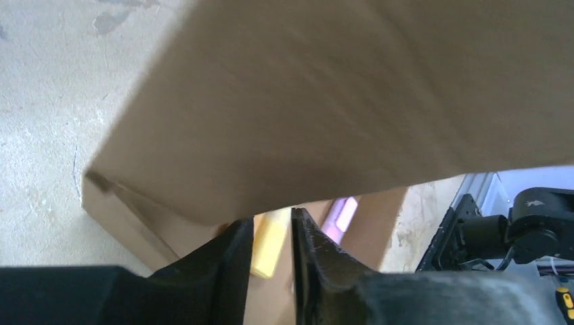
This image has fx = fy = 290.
Input: How far away is the yellow highlighter near (271, 221) from the hand's fingertips?
A: 0.5 inches
B: 1.8 inches
C: 0.9 inches
D: 3.7 inches
Output: D
